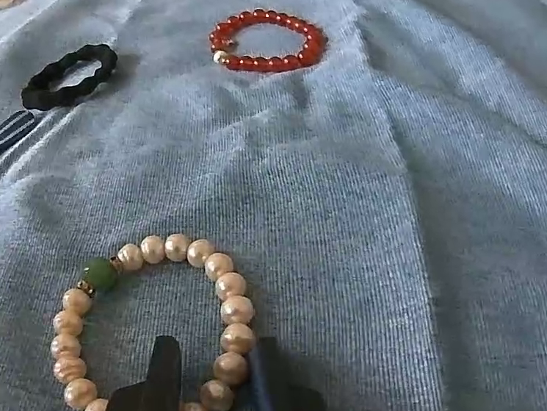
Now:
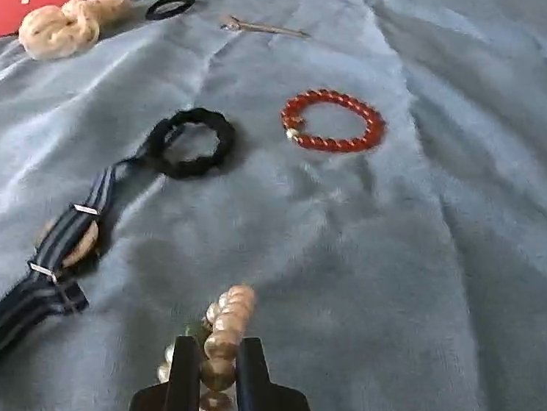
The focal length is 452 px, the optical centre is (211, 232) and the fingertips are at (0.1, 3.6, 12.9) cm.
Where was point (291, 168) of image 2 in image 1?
[213, 90]
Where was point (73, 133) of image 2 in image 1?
out of view
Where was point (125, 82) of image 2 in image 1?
[52, 22]
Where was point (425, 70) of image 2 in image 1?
out of view
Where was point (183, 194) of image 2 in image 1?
[92, 126]
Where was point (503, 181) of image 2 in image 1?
[468, 95]
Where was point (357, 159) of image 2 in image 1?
[292, 78]
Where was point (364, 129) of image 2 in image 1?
[302, 45]
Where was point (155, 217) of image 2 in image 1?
[57, 153]
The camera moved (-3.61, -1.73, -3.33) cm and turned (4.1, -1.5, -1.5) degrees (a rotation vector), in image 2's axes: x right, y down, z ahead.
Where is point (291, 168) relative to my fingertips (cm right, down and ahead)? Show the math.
In image 1: (213, 90)
Lens distortion: small
Without the rotation = (213, 90) rotated by (-4.1, 1.5, 1.5) degrees = (228, 125)
Disparity in x = 228 - 291 = -63 px
Pixels from centre = 228 - 211 = 17 px
Depth = (focal length × move right - pixels from centre × move ahead) / disparity = (452 × (-3.61) - 17 × (-3.33)) / (-63) = (-1631.72 - (-56.61)) / (-63) = -1575.11 / (-63) = 25.0 cm
Right of the camera = (x - centre x) × depth / focal length = (291 - 211) × 25.0 / 452 = 4.4 cm
Down from the camera = (y - centre y) × depth / focal length = (168 - 232) × 25.0 / 452 = -3.5 cm
From the fingertips = (right, down, depth) - fingertips = (4.4, -3.5, 25.0) - (0.1, 3.6, 12.9) = (4.3, -7.1, 12.1) cm
If I closed now, would that point be between the fingertips? no
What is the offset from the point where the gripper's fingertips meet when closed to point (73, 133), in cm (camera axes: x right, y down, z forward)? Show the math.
In image 1: out of view, so can't triangulate
Depth ≈ 29.8 cm
Right of the camera ≈ -9.6 cm
Down from the camera ≈ -6.8 cm
From the fingertips = (right, down, depth) - fingertips = (-9.6, -6.8, 29.8) - (0.1, 3.6, 12.9) = (-9.7, -10.4, 16.9) cm
If I closed now, would that point be between the fingertips? no
